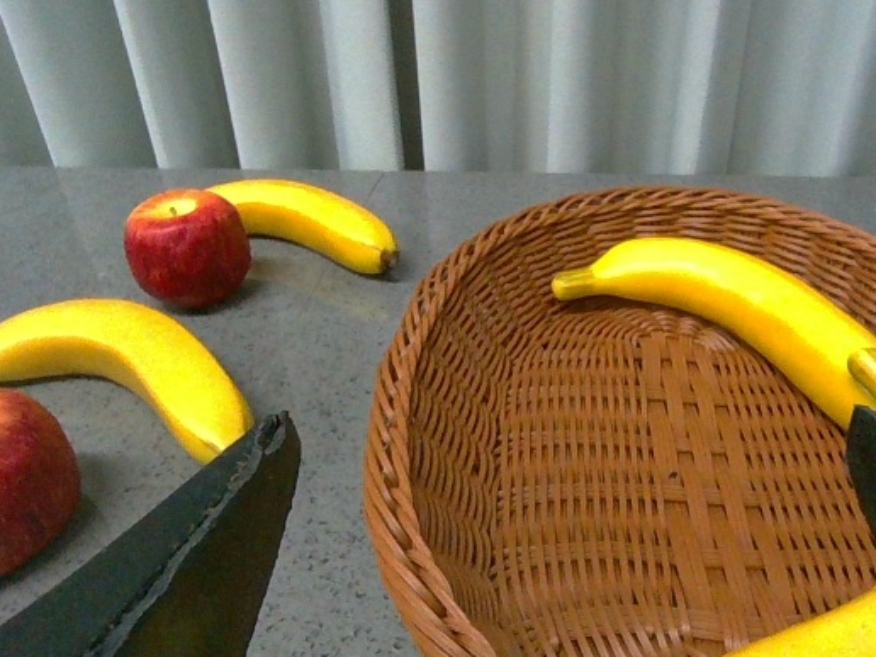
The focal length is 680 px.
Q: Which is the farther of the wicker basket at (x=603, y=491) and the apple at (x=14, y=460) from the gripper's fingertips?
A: the apple
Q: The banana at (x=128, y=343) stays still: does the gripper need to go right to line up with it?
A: no
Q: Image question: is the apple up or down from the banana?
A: down
